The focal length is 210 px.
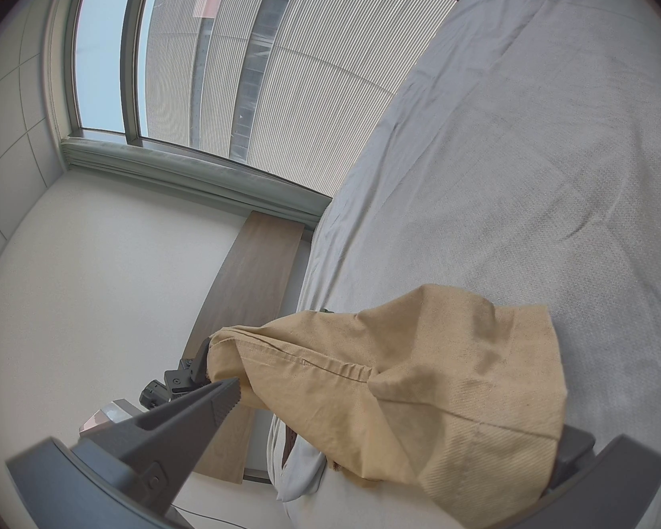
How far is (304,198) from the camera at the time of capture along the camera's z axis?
4.230 ft

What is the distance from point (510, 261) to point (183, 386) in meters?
0.432

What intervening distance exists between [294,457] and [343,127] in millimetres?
1365

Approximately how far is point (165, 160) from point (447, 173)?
5.146ft

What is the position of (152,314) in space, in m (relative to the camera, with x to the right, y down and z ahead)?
(-0.928, 0.245, 0.853)

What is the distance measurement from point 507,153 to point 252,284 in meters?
1.145

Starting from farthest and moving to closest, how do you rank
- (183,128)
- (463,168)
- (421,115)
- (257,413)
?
(183,128), (257,413), (421,115), (463,168)

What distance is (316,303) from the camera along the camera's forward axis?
72.9cm

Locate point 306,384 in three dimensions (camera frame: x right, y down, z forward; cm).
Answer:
(-2.3, 11.3, 17.6)

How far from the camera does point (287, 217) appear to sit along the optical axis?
1403 mm

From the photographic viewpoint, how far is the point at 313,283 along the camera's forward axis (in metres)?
0.908

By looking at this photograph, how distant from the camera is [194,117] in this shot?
103.1 centimetres

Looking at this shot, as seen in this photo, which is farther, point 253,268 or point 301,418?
point 253,268

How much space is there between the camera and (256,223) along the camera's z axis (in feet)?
4.403

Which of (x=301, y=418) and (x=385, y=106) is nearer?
(x=301, y=418)

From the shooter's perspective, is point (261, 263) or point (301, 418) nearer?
point (301, 418)

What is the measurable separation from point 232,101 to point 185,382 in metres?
1.372

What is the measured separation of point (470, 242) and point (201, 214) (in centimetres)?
158.3

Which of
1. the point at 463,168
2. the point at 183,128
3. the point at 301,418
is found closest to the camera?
the point at 301,418

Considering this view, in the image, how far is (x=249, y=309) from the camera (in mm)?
1016

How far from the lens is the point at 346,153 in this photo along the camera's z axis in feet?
3.738

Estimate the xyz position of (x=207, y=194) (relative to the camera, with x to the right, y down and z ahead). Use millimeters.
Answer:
(-839, -487, 1267)

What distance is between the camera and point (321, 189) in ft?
4.425
